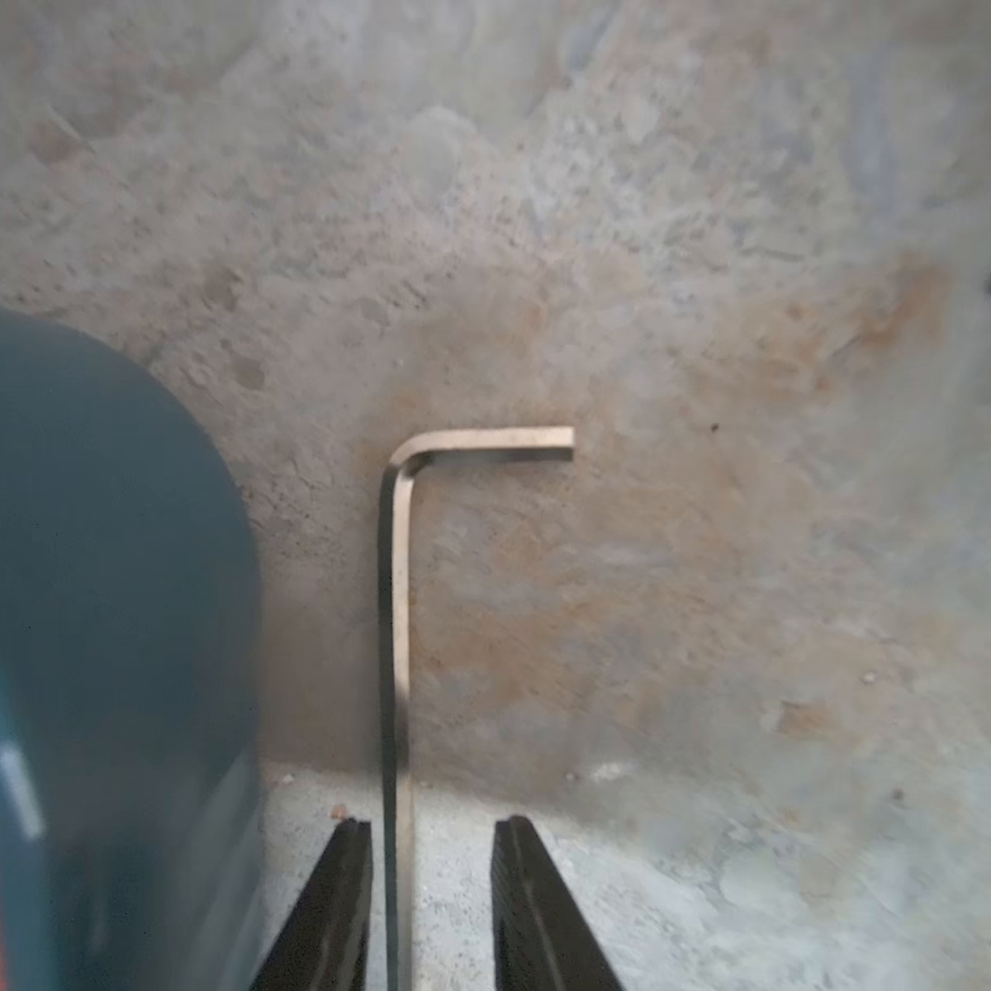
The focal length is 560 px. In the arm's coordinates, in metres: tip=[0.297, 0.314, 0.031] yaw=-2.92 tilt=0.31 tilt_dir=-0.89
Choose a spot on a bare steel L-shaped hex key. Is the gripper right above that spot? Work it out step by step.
Bare steel L-shaped hex key: at (395, 642)
Where the gripper would land: (447, 784)
Error right in the picture ≈ -0.010 m
Error up in the picture ≈ 0.027 m
Picture right, in the arm's axes = (cos(yaw), sin(yaw)) = (cos(-2.92), sin(-2.92)) = (-0.976, -0.220)
Picture up, in the arm's axes = (-sin(yaw), cos(yaw)) = (0.220, -0.976)
Move = error right · picture right + error up · picture up = -0.010 · (-0.976, -0.220) + 0.027 · (0.220, -0.976) = (0.016, -0.024) m
Goal = tip + move = (0.297, 0.314) + (0.016, -0.024) = (0.313, 0.290) m
Length of the move = √(0.016² + (-0.024)²) = 0.029 m
Lined up (within 0.02 m)? 0.029 ≥ 0.02, so no
